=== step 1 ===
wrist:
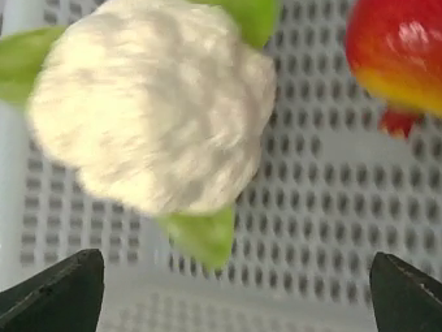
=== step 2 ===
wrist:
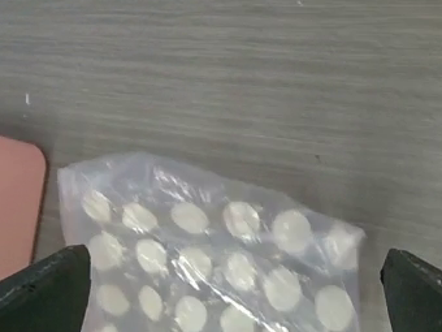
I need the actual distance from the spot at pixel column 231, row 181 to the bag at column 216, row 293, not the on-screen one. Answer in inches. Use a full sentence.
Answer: The spot at pixel column 231, row 181 and the bag at column 216, row 293 sit about 4 inches from each other.
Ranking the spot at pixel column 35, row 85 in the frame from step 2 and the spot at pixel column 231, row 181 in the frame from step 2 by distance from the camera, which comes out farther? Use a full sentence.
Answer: Depth comparison of the spot at pixel column 35, row 85 in the frame from step 2 and the spot at pixel column 231, row 181 in the frame from step 2: the farther is the spot at pixel column 35, row 85 in the frame from step 2.
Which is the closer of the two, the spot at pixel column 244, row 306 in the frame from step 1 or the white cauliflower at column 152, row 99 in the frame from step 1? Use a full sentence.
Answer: Of the spot at pixel column 244, row 306 in the frame from step 1 and the white cauliflower at column 152, row 99 in the frame from step 1, the camera is closer to the white cauliflower at column 152, row 99 in the frame from step 1.
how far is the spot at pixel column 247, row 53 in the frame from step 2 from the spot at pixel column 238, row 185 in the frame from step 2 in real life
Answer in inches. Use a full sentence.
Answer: Taking depth into account, the spot at pixel column 238, row 185 in the frame from step 2 and the spot at pixel column 247, row 53 in the frame from step 2 are 4 inches apart.
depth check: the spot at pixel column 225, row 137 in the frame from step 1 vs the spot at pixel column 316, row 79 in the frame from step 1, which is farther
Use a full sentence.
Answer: Looking at the spot at pixel column 225, row 137 in the frame from step 1 and the spot at pixel column 316, row 79 in the frame from step 1, the one further back is the spot at pixel column 316, row 79 in the frame from step 1.
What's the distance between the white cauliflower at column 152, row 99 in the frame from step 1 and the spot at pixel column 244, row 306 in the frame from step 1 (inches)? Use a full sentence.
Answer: The distance separating the white cauliflower at column 152, row 99 in the frame from step 1 and the spot at pixel column 244, row 306 in the frame from step 1 is roughly 6 inches.
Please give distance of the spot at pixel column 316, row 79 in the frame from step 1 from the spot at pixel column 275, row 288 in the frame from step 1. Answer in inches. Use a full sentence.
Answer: The straight-line distance between the spot at pixel column 316, row 79 in the frame from step 1 and the spot at pixel column 275, row 288 in the frame from step 1 is 5 inches.
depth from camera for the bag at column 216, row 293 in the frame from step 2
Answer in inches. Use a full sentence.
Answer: Seen from the camera, the bag at column 216, row 293 in the frame from step 2 lies at a depth of 16 inches.
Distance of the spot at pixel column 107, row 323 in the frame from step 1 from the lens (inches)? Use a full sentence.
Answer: The spot at pixel column 107, row 323 in the frame from step 1 appears at a camera distance of 11 inches.
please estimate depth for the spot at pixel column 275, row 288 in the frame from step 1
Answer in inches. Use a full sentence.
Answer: Along the camera's viewing axis, the spot at pixel column 275, row 288 in the frame from step 1 is 12 inches out.
